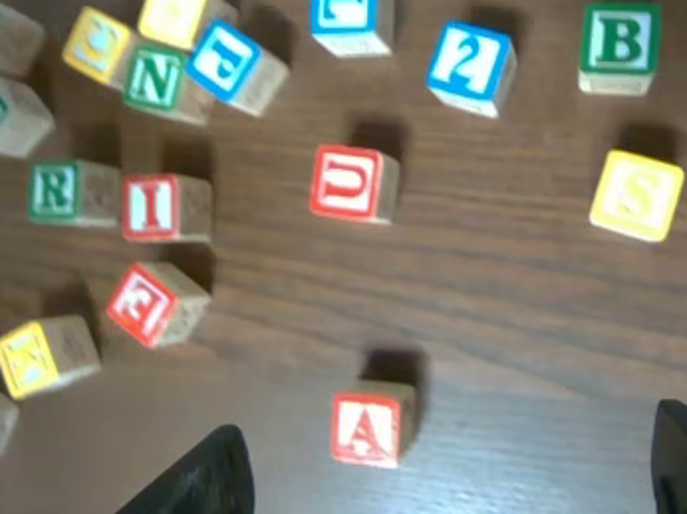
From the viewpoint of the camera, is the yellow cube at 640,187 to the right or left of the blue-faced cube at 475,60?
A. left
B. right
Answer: B.
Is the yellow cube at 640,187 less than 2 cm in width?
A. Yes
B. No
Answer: B.
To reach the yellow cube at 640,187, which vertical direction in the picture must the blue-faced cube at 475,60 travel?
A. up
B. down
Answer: B.
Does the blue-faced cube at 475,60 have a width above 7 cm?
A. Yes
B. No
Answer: B.
